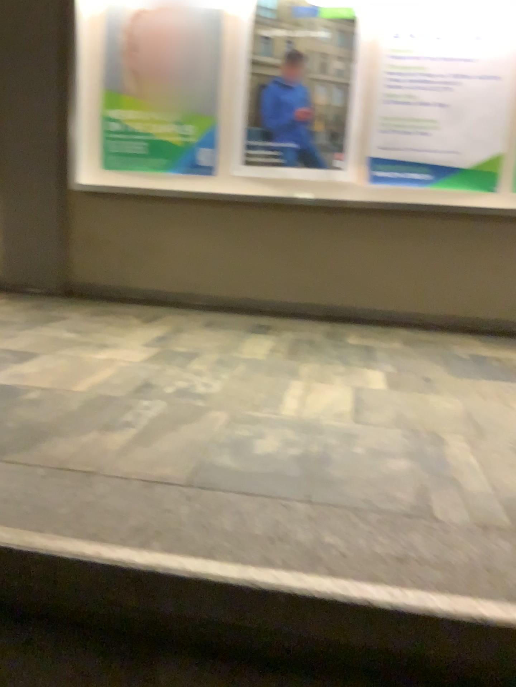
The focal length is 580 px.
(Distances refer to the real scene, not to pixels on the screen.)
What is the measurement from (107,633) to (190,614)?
0.55 feet

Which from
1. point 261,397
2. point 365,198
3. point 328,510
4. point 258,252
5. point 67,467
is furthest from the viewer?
point 258,252

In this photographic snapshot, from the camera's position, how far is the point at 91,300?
4121 mm

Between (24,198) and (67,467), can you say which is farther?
(24,198)

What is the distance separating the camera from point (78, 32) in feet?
12.9

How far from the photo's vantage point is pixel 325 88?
12.4ft

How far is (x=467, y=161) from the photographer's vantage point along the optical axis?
367cm

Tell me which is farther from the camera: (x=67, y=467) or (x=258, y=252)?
(x=258, y=252)

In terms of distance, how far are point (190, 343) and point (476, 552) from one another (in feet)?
6.46

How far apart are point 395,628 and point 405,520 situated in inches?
12.3

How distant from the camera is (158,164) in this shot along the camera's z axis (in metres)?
4.09

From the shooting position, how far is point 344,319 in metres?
4.00

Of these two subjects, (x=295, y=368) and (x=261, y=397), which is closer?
(x=261, y=397)

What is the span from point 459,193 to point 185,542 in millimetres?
3214

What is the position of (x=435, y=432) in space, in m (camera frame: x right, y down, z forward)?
(0.58, 0.31, 1.87)

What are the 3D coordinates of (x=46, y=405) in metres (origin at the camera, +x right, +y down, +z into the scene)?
(-0.66, 0.22, 1.81)

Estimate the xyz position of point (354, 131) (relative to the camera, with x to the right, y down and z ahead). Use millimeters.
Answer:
(637, -1333, 3760)

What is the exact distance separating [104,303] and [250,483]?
9.52 feet

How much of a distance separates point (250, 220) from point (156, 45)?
1.32m

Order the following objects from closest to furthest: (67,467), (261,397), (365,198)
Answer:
(67,467), (261,397), (365,198)

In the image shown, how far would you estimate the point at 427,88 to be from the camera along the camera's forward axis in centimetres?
364

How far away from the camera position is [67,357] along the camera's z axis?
2.41 meters

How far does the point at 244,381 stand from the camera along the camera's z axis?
7.51 feet
